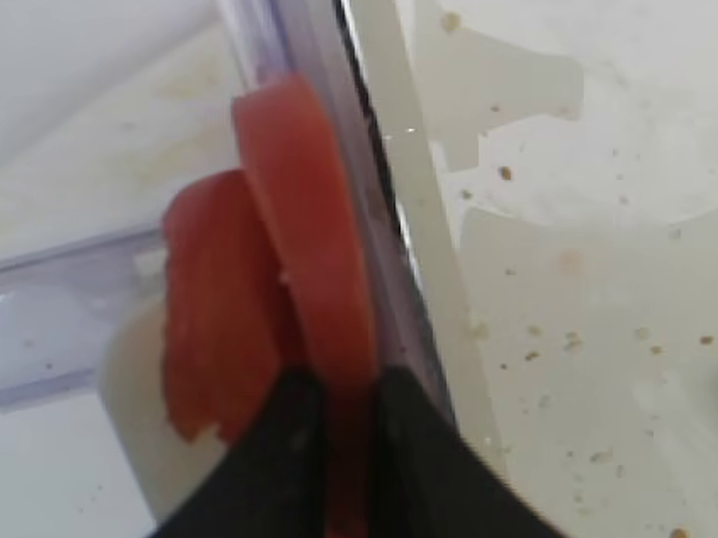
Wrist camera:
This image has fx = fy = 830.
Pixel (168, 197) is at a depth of seventeen centimetres.
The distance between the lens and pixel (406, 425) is ten centimetres.
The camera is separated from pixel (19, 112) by seventeen centimetres.
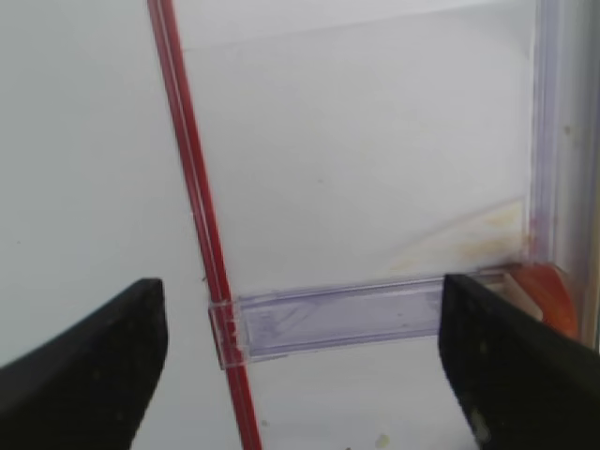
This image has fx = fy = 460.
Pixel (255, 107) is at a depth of twenty-one centimetres.
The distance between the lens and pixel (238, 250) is twenty-four centimetres.
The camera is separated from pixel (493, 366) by nine centimetres.
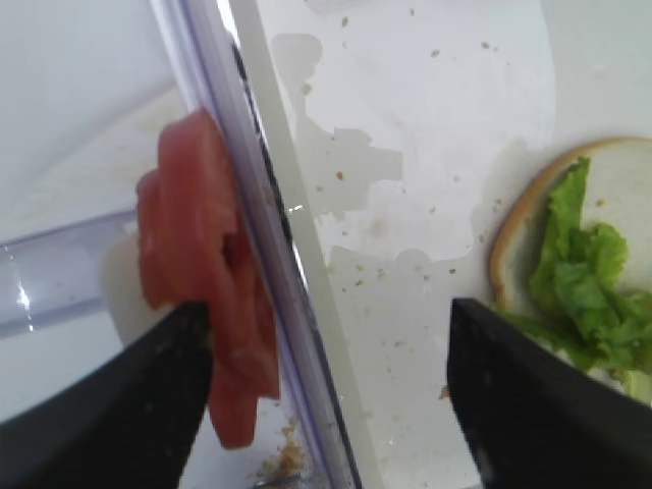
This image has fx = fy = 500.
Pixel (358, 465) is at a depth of twenty-three centimetres.
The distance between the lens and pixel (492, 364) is nine centimetres.
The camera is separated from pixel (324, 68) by seventeen centimetres.
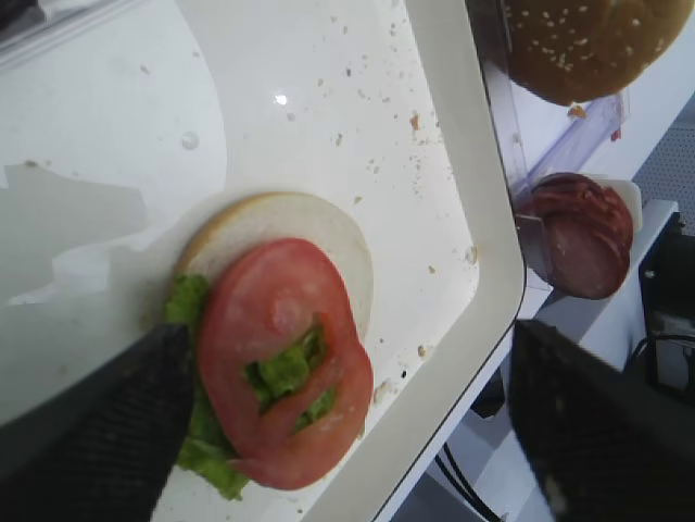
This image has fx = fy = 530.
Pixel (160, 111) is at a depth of sixteen centimetres.
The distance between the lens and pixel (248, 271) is sixteen centimetres.
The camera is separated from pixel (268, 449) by seventeen centimetres.
